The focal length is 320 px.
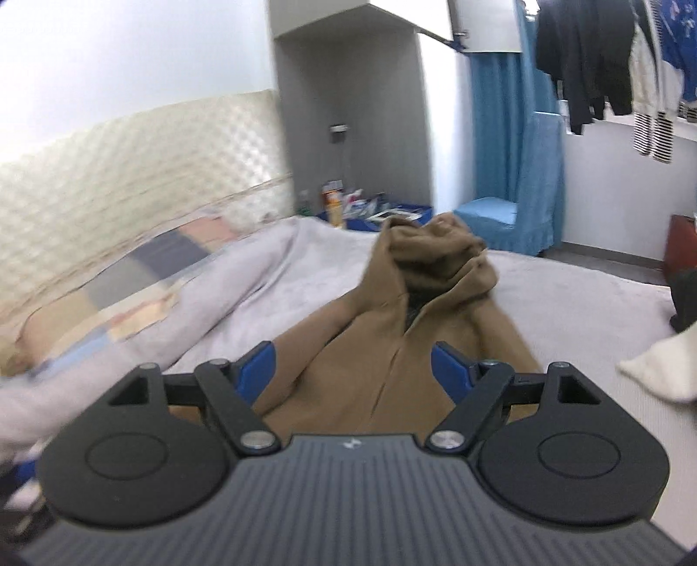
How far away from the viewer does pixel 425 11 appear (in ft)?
3.789

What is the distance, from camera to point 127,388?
6.7 cm

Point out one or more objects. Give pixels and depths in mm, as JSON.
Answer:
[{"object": "cluttered bedside table", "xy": [362, 209], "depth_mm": 1459}]

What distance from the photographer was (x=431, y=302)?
47.0 centimetres

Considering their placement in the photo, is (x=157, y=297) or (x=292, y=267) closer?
(x=157, y=297)

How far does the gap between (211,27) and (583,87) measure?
4.863ft

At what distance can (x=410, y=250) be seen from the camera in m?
0.535

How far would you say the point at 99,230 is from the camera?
0.681 metres

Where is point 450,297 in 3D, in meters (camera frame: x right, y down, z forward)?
(0.142, 0.034, 0.473)

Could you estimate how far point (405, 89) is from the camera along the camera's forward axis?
1.290 m

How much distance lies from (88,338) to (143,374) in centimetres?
51.1

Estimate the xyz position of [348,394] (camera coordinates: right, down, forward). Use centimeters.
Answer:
(-0.8, 13.4, 34.9)

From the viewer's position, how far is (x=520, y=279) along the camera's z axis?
60.3 centimetres

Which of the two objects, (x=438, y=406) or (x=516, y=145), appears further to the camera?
(x=516, y=145)

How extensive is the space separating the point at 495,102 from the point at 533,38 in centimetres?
54.2

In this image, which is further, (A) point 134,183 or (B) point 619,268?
(B) point 619,268

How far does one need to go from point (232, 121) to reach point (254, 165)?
7.41 inches

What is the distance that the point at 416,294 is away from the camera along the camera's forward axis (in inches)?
20.53
